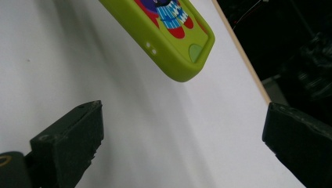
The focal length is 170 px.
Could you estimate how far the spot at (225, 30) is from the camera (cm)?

37.5 centimetres

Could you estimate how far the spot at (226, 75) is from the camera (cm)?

29.5 centimetres

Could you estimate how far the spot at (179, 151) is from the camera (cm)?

17.1 centimetres

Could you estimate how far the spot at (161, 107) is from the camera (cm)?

17.8 centimetres

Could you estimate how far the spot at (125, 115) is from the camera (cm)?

15.0 centimetres

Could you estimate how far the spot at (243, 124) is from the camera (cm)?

26.7 centimetres

